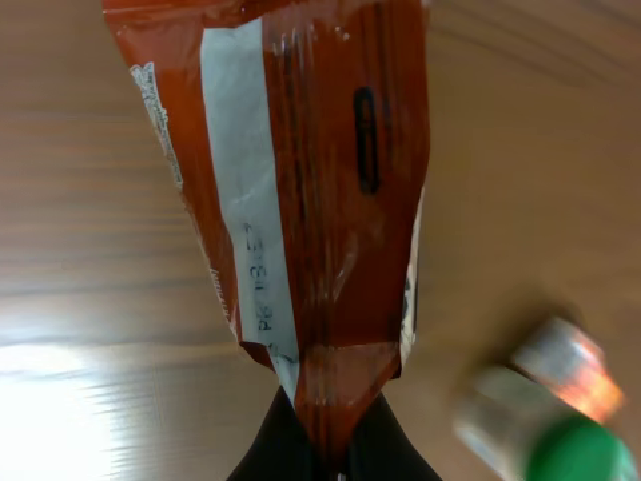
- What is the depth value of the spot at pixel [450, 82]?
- That's 272 millimetres.
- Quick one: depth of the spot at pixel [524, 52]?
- It's roughly 288 millimetres from the lens.
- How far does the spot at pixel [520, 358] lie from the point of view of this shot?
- Somewhere near 334 millimetres.
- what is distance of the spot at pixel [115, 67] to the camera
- Approximately 206 millimetres.
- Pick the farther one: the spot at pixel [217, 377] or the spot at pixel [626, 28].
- That would be the spot at pixel [626, 28].
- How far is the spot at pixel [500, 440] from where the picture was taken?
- 291 millimetres.
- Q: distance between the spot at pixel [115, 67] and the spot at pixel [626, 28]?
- I get 350 millimetres.
